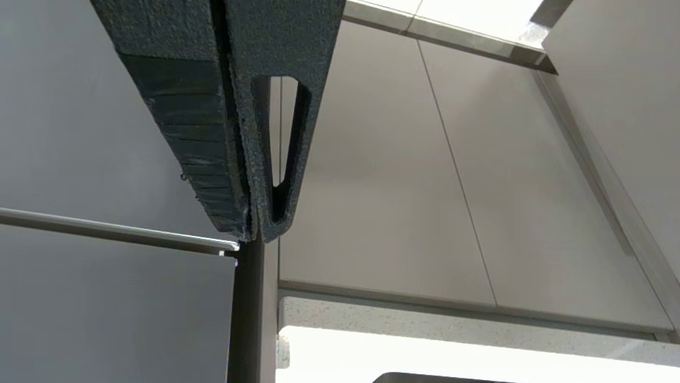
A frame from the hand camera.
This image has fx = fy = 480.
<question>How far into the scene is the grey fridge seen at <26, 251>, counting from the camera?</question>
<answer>It's roughly 0.417 m from the lens.</answer>
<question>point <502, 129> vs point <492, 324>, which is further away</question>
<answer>That's point <502, 129>.</answer>
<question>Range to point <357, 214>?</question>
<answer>That's 0.690 m.</answer>
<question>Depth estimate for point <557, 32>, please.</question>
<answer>1.076 m or so.</answer>
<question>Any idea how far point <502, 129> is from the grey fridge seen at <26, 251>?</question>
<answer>Roughly 0.835 m.</answer>
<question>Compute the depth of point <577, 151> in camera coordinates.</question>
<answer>The depth is 0.996 m.</answer>
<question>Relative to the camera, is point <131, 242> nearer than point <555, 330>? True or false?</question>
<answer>true</answer>
